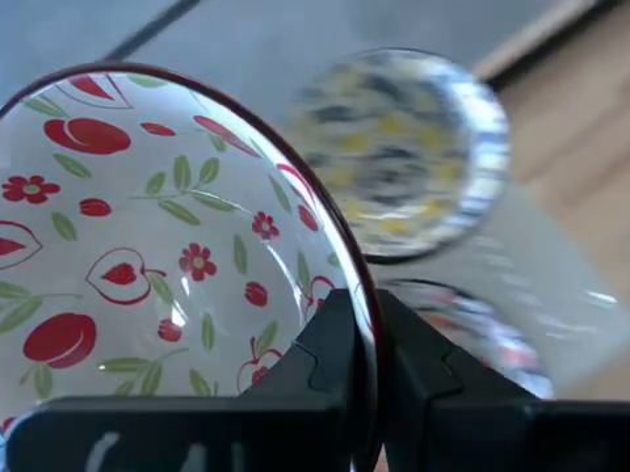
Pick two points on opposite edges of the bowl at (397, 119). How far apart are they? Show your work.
True span: about 12.8 cm
Edge pixels: (352, 56), (467, 234)
Apparent span = sqrt((467 - 352)^2 + (234 - 56)^2) = 212 px
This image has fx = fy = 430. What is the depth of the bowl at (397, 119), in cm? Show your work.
Distance from the camera = focal length * true span / apparent span = 430 * 12.8 / 212 = 26.0 cm
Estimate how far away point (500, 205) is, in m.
0.295
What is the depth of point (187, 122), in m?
0.118
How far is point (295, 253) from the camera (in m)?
0.132
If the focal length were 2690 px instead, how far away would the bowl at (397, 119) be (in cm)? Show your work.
Distance from the camera = focal length * true span / apparent span = 2690 * 12.8 / 212 = 162.4 cm
